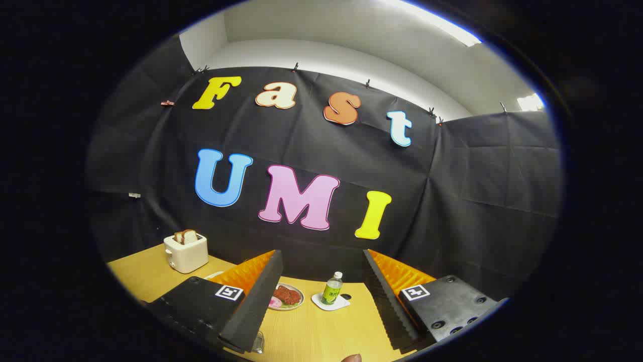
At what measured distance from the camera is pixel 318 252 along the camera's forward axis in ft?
2.638

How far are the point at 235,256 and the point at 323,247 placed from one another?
0.490 m

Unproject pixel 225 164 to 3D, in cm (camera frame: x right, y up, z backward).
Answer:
(-51.2, 13.8, -72.4)

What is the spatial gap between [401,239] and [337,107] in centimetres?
97.7

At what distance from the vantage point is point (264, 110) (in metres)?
0.758

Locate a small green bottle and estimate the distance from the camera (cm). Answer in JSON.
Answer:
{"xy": [331, 289], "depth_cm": 49.3}

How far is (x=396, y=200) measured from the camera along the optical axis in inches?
34.76

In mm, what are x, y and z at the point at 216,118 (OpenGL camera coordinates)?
(-620, 452, -707)

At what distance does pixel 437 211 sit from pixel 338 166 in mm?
698

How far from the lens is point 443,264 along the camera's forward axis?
69.6 centimetres

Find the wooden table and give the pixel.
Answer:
(322,337)

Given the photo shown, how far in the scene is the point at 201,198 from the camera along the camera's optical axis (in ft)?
2.287

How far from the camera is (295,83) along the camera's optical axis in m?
0.788

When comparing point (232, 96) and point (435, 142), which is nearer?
point (232, 96)

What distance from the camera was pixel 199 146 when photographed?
69.1 cm

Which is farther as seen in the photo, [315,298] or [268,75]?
[268,75]

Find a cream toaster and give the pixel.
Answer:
(186, 253)

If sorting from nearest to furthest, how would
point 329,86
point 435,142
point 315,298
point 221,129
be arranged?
point 315,298 < point 221,129 < point 329,86 < point 435,142

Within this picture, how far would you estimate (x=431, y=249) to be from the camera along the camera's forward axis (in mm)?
795

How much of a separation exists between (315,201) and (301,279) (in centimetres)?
48.2

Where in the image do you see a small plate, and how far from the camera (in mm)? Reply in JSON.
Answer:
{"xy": [287, 296], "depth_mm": 502}
